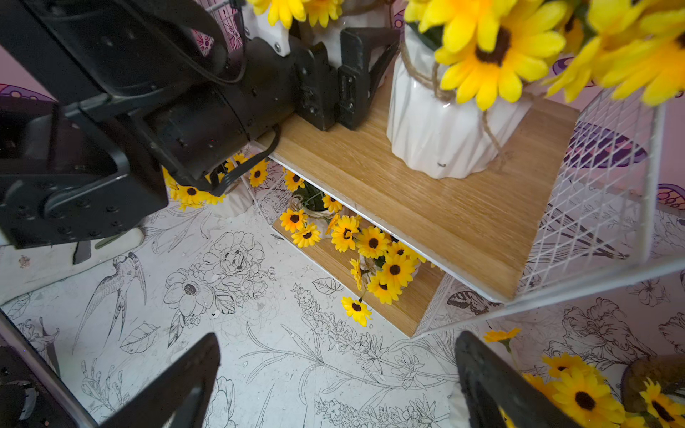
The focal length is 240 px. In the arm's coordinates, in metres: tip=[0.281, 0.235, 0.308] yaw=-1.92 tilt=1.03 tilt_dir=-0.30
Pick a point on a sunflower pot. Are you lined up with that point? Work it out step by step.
Sunflower pot: at (441, 141)
Going straight down, the gripper lands at: (353, 366)
Gap right in the picture ≈ 0.068 m
Gap up in the picture ≈ 0.115 m
Picture right, in the arm's axes = (cos(yaw), sin(yaw)) = (cos(-1.92), sin(-1.92)) = (-0.342, -0.940)
Picture up, in the arm's axes = (-sin(yaw), cos(yaw)) = (0.940, -0.342)
Move = gap right · picture right + gap up · picture up = 0.068 · (-0.342, -0.940) + 0.115 · (0.940, -0.342) = (0.085, -0.103) m
Goal = tip + move = (0.281, 0.235) + (0.085, -0.103) = (0.366, 0.132) m
Distance to move = √(0.085² + (-0.103)²) = 0.134 m
Lined up (within 0.02 m)? 0.134 ≥ 0.02, so no
